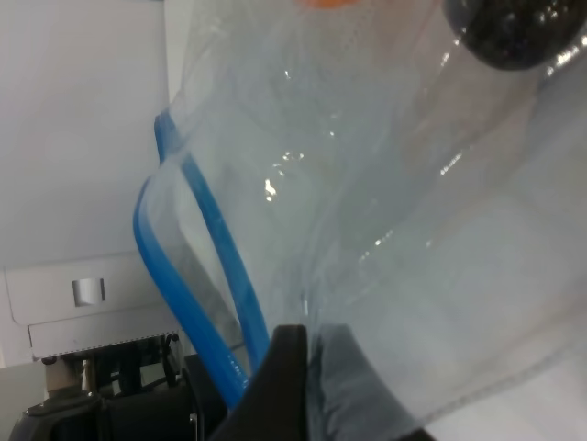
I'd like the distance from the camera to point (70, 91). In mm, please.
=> 862 mm or so.
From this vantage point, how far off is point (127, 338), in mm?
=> Around 1656 mm.
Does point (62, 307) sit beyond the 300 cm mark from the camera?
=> Nope.
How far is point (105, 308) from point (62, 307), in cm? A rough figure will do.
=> That's roughly 11 cm.
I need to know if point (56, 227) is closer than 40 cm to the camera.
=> Nope.
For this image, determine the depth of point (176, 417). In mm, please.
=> The camera is 607 mm from point (176, 417).
